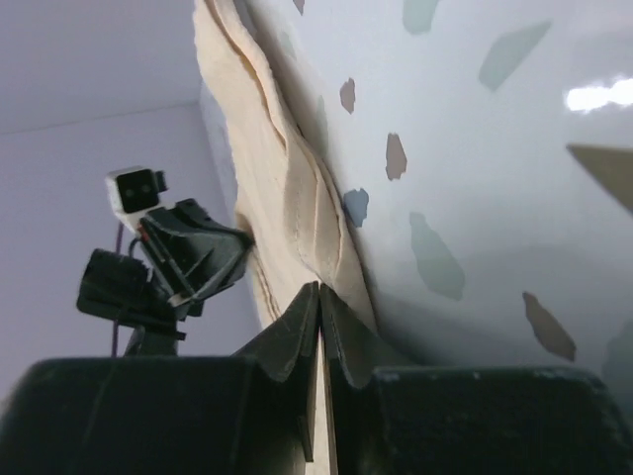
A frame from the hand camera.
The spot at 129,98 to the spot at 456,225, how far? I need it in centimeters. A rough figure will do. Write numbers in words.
Sixty-three centimetres.
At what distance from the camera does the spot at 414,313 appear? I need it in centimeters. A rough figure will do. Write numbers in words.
Ten centimetres.
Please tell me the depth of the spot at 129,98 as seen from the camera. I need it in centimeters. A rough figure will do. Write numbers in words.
Fifty-eight centimetres.
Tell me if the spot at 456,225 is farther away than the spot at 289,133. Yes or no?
No.
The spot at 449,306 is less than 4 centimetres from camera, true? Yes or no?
No.
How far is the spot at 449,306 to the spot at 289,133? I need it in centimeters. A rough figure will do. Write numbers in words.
Eight centimetres.
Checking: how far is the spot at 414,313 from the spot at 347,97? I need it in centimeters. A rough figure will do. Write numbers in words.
Six centimetres.
